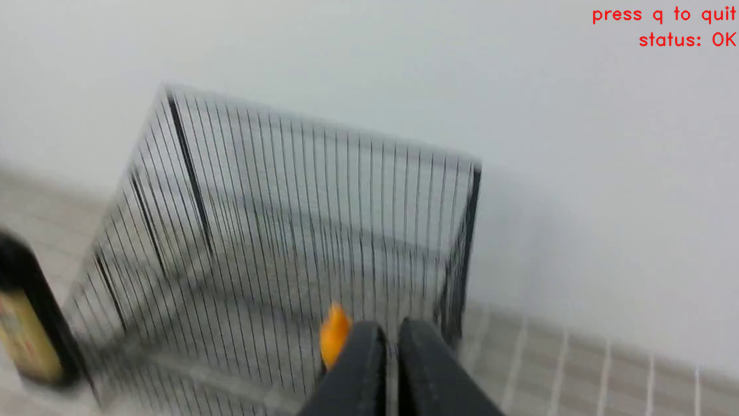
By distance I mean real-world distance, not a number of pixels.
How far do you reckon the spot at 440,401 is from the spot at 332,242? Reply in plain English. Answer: Just about 71.4 cm.
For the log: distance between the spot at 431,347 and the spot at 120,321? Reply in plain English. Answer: ~74.0 cm
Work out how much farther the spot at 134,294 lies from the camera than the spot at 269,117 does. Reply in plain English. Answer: The gap is 11.1 cm.
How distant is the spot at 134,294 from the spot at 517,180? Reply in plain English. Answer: Somewhere around 53.5 cm.
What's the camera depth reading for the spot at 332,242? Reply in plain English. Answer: Around 79.5 cm.
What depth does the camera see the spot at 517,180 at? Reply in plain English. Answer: Looks like 62.6 cm.
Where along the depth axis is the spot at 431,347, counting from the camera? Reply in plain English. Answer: The camera is 10.2 cm from the spot at 431,347.
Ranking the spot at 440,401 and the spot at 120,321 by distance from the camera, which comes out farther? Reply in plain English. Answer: The spot at 120,321, I'd say.
